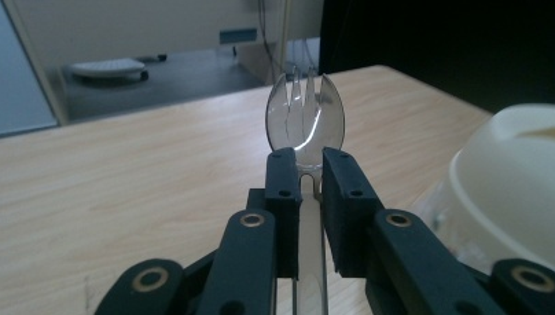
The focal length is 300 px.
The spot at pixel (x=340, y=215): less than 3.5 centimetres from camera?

Nope.

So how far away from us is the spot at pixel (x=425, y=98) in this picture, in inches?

22.7 inches.

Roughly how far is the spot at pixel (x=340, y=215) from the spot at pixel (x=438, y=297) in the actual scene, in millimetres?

34 millimetres.

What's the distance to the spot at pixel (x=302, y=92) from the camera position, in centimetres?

14.9 centimetres.

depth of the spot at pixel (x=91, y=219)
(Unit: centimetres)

29.3 centimetres.

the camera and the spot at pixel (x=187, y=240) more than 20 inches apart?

Nope.

